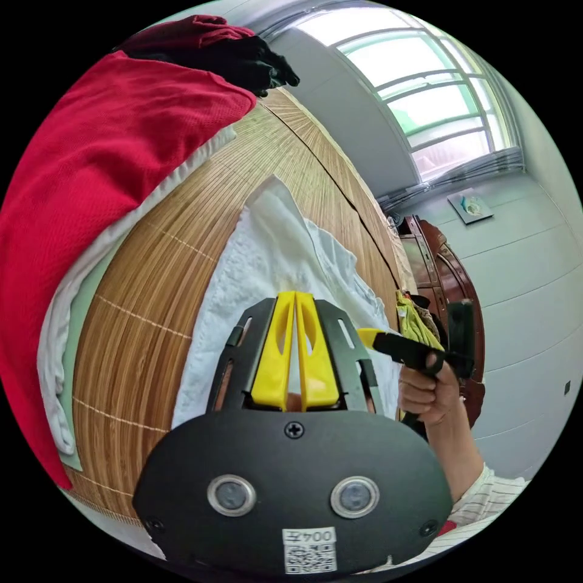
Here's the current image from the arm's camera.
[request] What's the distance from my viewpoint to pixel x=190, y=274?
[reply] ~15.4 cm.
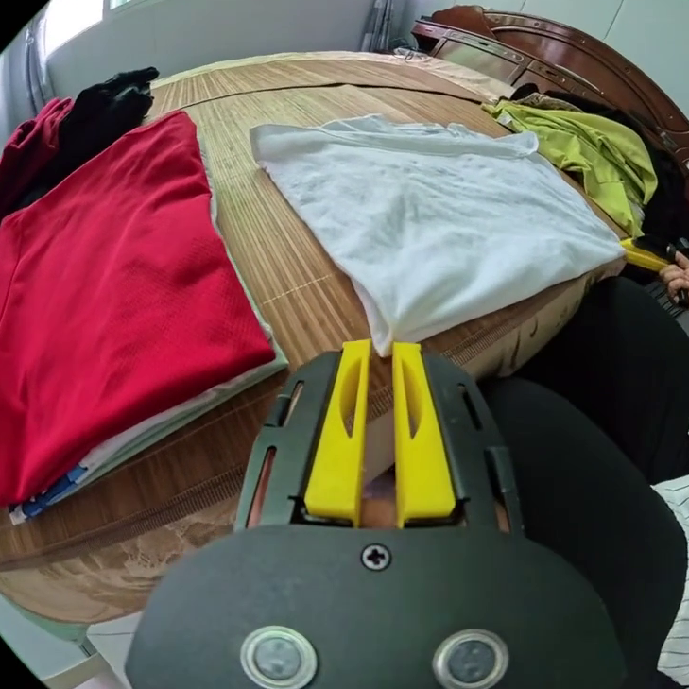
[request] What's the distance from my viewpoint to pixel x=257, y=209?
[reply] ~32.1 cm.
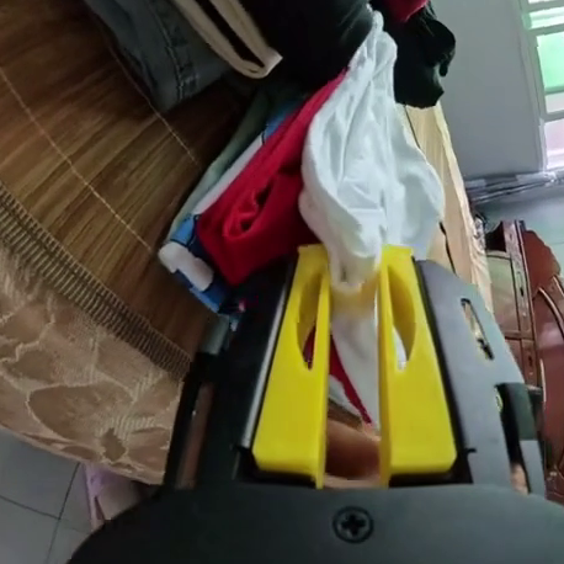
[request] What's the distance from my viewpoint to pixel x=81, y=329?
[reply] ~10.9 cm.
